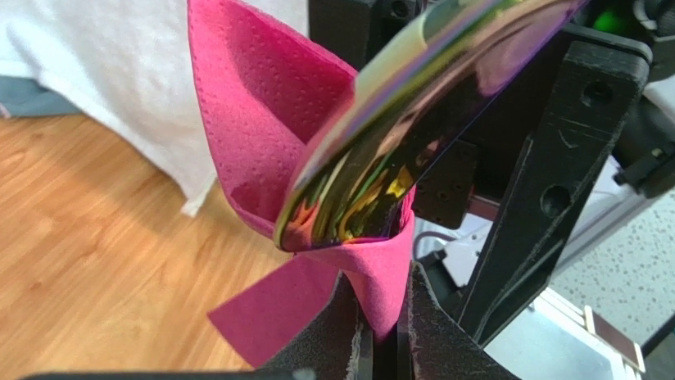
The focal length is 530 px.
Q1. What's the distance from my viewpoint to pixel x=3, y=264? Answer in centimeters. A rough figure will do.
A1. Estimated at 48 centimeters.

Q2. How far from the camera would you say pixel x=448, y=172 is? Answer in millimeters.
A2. It's about 200 millimeters away.

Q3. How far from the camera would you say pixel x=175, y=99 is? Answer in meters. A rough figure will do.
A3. Approximately 0.57 meters.

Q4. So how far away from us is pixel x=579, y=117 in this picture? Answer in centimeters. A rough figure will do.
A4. Around 14 centimeters.

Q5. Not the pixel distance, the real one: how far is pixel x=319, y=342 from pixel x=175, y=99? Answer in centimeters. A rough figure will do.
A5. Just about 52 centimeters.

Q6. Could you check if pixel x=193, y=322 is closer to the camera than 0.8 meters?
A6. Yep.

